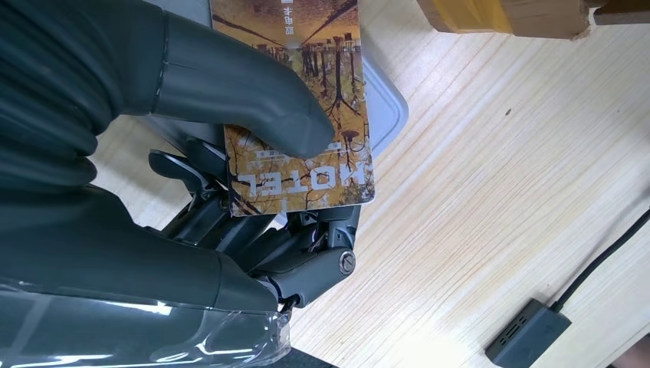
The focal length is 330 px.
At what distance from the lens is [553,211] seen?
241 millimetres

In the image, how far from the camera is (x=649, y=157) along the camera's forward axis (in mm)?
236

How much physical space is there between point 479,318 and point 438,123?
0.565 feet

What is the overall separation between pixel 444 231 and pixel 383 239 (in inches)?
1.76

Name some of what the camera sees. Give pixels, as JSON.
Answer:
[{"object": "card", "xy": [346, 86]}]

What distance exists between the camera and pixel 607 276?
11.03 inches

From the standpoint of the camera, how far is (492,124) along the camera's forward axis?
206mm

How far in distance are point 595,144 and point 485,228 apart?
0.304 feet

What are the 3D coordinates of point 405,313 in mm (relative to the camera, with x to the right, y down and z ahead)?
(61, 94, 249)

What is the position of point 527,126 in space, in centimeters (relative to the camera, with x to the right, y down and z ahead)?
(13.1, -4.0, 21.1)

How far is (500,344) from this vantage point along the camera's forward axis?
0.281 metres

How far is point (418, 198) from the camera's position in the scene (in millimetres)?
214

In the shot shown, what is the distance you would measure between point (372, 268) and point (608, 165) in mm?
185

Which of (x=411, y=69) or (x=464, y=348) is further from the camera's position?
(x=464, y=348)

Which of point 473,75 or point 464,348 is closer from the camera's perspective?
point 473,75

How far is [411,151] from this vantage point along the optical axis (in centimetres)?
20.3

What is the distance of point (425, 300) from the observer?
0.816 ft
